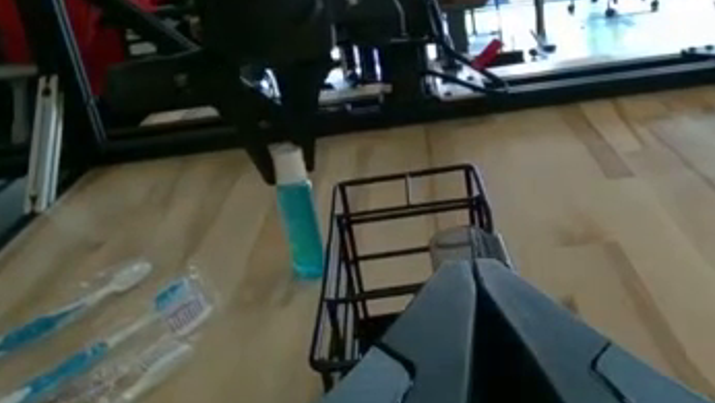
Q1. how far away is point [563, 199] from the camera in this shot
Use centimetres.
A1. Estimated at 51.2 cm.

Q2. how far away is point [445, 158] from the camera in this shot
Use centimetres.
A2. Estimated at 62.6 cm.

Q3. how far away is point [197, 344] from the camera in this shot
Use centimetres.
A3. Estimated at 42.5 cm.

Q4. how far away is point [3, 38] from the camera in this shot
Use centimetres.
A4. Estimated at 218.4 cm.

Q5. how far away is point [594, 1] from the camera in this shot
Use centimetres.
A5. Estimated at 382.9 cm.

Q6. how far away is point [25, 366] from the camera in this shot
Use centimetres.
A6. Estimated at 43.4 cm.

